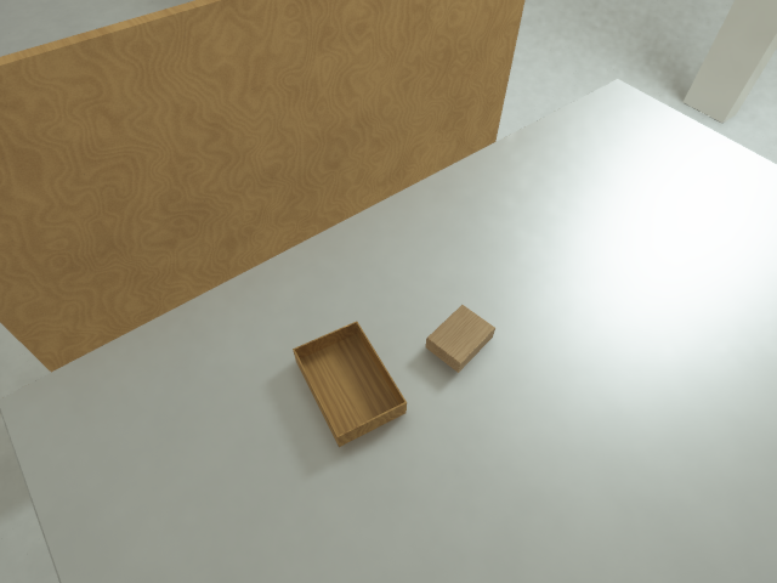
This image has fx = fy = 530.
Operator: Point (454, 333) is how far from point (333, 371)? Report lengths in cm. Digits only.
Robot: 14.6
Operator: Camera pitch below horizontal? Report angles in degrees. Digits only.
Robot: 53
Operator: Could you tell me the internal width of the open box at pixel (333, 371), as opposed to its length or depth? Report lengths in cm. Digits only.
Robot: 7.7
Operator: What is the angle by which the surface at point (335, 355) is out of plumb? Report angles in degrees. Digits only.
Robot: 90
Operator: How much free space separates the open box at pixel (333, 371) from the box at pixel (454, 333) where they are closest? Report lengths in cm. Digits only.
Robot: 6.1
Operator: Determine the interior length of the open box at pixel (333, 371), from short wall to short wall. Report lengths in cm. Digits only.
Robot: 11.4
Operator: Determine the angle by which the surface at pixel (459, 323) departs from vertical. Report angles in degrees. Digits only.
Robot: 90
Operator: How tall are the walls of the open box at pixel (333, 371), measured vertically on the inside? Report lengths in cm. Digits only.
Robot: 2.4
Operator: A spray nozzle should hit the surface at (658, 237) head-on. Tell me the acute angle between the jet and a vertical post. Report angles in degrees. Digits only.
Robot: 0
